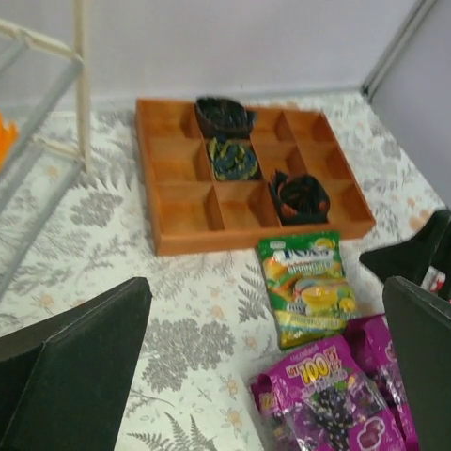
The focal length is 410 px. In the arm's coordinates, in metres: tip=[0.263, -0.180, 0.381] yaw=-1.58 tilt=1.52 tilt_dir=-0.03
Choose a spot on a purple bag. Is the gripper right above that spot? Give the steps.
Purple bag: at (337, 415)
Where the gripper would land: (152, 440)
Gap right in the picture ≈ 0.196 m
Gap up in the picture ≈ 0.029 m
Picture right, in the arm's axes = (cos(yaw), sin(yaw)) = (cos(-1.58), sin(-1.58)) = (-0.009, -1.000)
Picture up, in the arm's axes = (-sin(yaw), cos(yaw)) = (1.000, -0.009)
Move = gap right × picture right + gap up × picture up = 0.196 × (-0.009, -1.000) + 0.029 × (1.000, -0.009) = (0.027, -0.196) m
Goal = tip + move = (0.263, -0.180) + (0.027, -0.196) = (0.290, -0.376) m
Length of the move = √(0.027² + (-0.196)²) = 0.198 m
Lined up (within 0.02 m)? 0.198 ≥ 0.02, so no
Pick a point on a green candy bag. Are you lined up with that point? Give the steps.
Green candy bag: at (309, 291)
Where the gripper would land: (152, 440)
Gap right in the picture ≈ 0.178 m
Gap up in the picture ≈ 0.195 m
Picture right, in the arm's axes = (cos(yaw), sin(yaw)) = (cos(-1.58), sin(-1.58)) = (-0.009, -1.000)
Picture up, in the arm's axes = (-sin(yaw), cos(yaw)) = (1.000, -0.009)
Move = gap right × picture right + gap up × picture up = 0.178 × (-0.009, -1.000) + 0.195 × (1.000, -0.009) = (0.193, -0.180) m
Goal = tip + move = (0.263, -0.180) + (0.193, -0.180) = (0.456, -0.360) m
Length of the move = √(0.193² + (-0.180)²) = 0.264 m
Lined up (within 0.02 m)? 0.264 ≥ 0.02, so no
